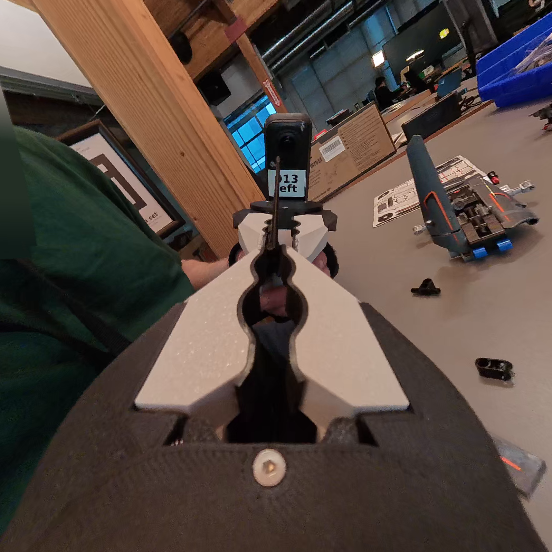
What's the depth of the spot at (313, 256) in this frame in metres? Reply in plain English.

Seen from the camera, the spot at (313, 256) lies at a depth of 0.183 m.

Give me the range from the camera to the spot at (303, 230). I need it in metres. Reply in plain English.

Measured from the camera, the spot at (303, 230) is 0.198 m away.

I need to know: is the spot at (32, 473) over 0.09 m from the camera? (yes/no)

Yes

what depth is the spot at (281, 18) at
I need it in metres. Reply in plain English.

The range from the camera to the spot at (281, 18) is 4.812 m.

